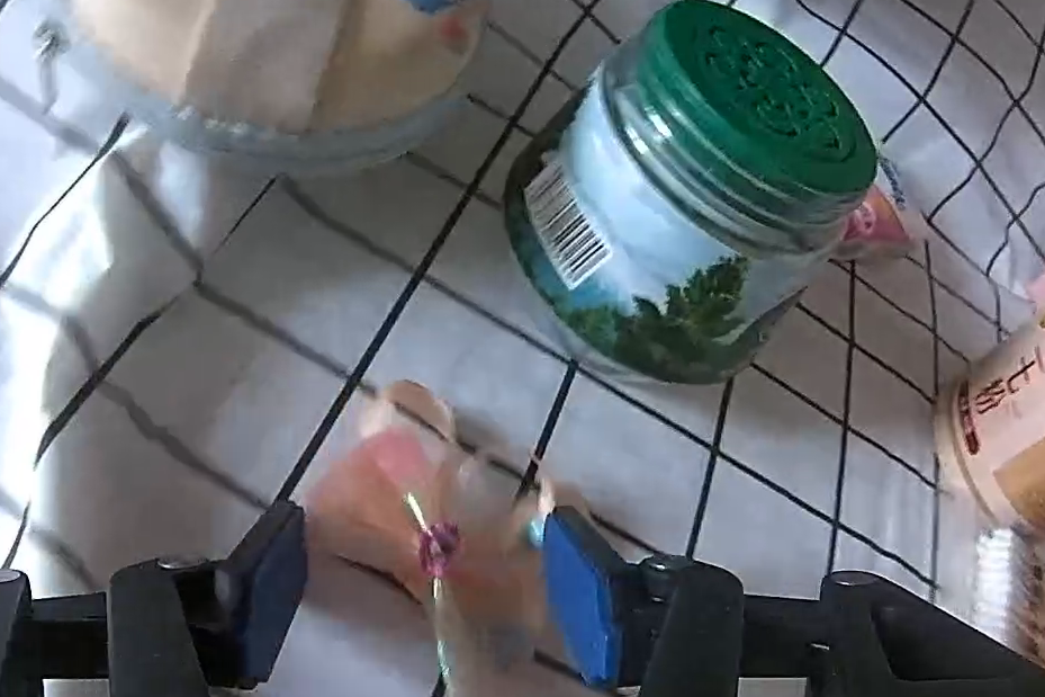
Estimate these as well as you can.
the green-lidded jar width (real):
7.0 cm
